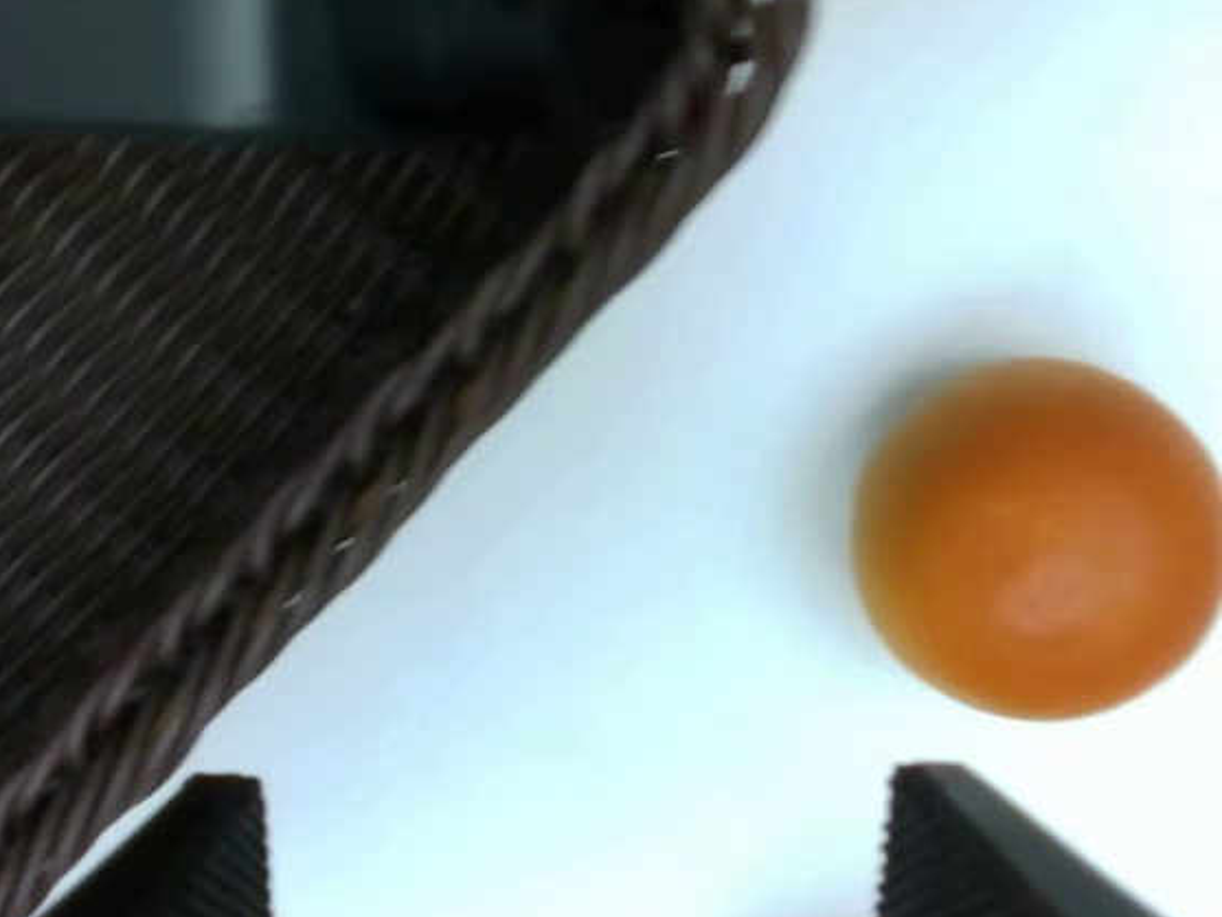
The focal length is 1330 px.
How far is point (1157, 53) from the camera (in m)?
0.255
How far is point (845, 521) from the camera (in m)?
0.276
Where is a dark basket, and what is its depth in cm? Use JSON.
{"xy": [220, 358], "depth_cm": 26.9}
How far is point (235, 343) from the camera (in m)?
0.268
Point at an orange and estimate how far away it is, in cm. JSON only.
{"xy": [1038, 512], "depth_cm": 22.4}
